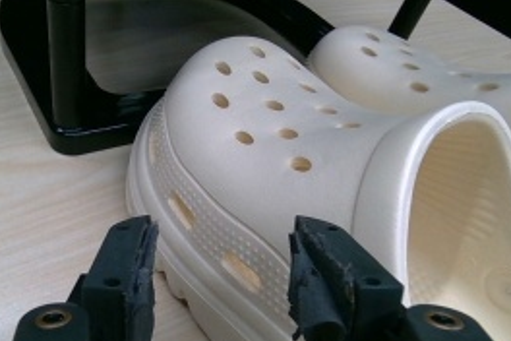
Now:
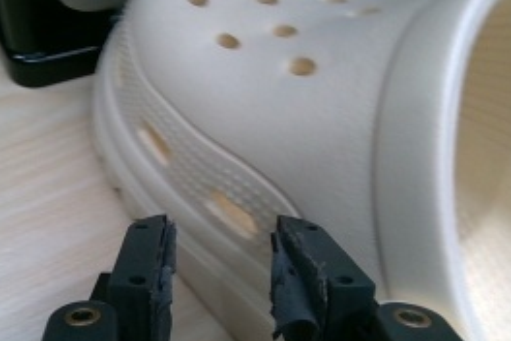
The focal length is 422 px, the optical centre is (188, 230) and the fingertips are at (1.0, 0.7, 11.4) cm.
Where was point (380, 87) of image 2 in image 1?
[357, 187]
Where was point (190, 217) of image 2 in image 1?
[207, 273]
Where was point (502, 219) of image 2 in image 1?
[458, 288]
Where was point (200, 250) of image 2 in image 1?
[213, 300]
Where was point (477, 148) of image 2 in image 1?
[438, 229]
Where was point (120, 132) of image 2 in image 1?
[152, 199]
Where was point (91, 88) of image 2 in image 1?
[126, 160]
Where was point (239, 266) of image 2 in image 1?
[247, 315]
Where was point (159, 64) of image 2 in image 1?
[187, 152]
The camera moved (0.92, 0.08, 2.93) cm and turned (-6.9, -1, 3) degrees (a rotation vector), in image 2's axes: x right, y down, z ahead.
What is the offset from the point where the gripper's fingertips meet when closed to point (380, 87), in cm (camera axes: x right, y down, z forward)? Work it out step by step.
In image 1: (357, 187)
Lens distortion: small
With the camera's turn undone = (357, 187) rotated by (6.9, 1, -3) degrees = (365, 125)
Shift in y = 125 - 87 = 38 px
Pixels from centre = 125 - 230 = -105 px
Depth = (focal length · move down - pixels from centre · move ahead) / shift = (422 · 0.08 - (-105) · 2.93) / 38 = (33.76 - (-307.65)) / 38 = 341.41 / 38 = 9.0 cm
Right of the camera = (x - centre x) · depth / focal length = (380 - 188) · 9.0 / 422 = 4.1 cm
Down from the camera = (y - centre y) · depth / focal length = (87 - 230) · 9.0 / 422 = -3.0 cm
From the fingertips = (right, down, depth) - fingertips = (4.1, -3.0, 9.0) - (1.0, 0.7, 11.4) = (3.1, -3.7, -2.4) cm
Between the fingers? no
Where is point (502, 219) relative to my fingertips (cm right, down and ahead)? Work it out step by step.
In image 1: (458, 288)
Lens distortion: small
With the camera's turn undone = (458, 288) rotated by (6.9, 1, -3) degrees = (468, 223)
Shift in x = 468 - 502 = -34 px
Pixels from centre = 468 - 188 = 280 px
Depth = (focal length · move right - pixels from centre · move ahead) / shift = (422 · 0.92 - 280 · 2.93) / (-34) = (388.24 - 820.4) / (-34) = -432.16 / (-34) = 12.7 cm
Right of the camera ≈ 9.6 cm
Down from the camera ≈ -0.3 cm
From the fingertips = (right, down, depth) - fingertips = (9.6, -0.3, 12.7) - (1.0, 0.7, 11.4) = (8.6, -1.0, 1.3) cm
Between the fingers? no
